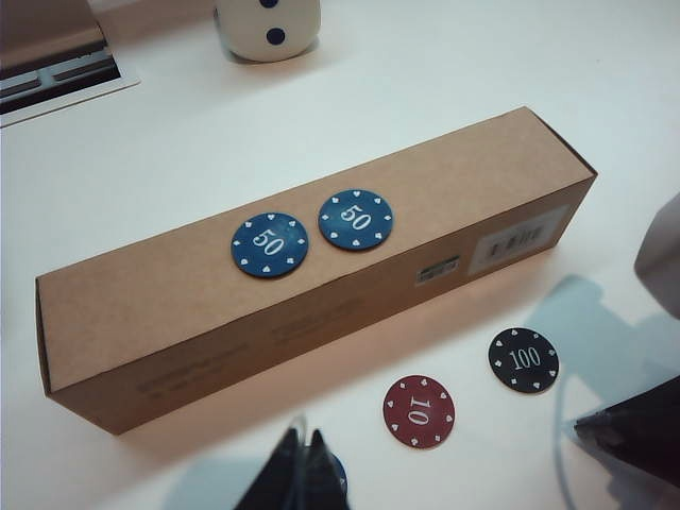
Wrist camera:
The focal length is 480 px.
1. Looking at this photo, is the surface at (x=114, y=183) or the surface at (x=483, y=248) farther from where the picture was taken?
the surface at (x=114, y=183)
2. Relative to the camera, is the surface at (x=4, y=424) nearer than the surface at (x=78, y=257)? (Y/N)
Y
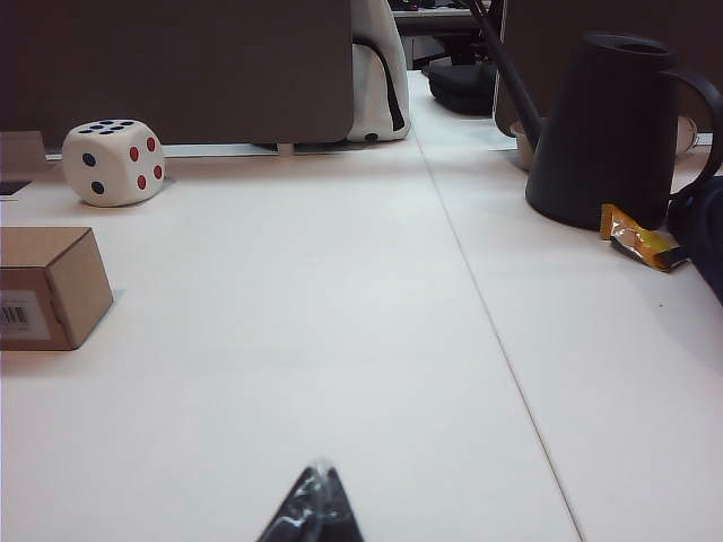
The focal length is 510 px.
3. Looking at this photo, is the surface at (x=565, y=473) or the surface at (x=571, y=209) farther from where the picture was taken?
the surface at (x=571, y=209)
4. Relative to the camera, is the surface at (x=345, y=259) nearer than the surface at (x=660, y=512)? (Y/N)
N
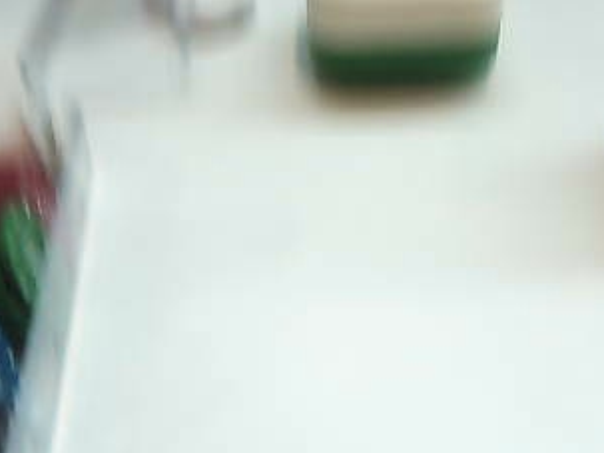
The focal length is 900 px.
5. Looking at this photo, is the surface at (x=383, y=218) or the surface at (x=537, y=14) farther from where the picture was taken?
the surface at (x=537, y=14)
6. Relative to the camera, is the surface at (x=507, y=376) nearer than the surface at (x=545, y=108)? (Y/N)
Y
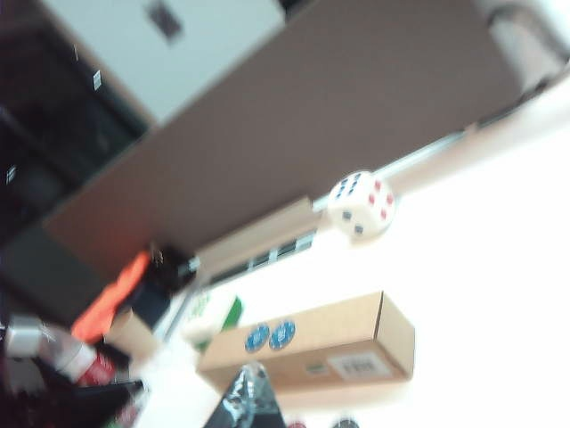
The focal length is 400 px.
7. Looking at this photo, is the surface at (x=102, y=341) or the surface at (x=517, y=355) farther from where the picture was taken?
the surface at (x=102, y=341)
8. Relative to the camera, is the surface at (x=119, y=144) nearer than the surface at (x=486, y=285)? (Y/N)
N
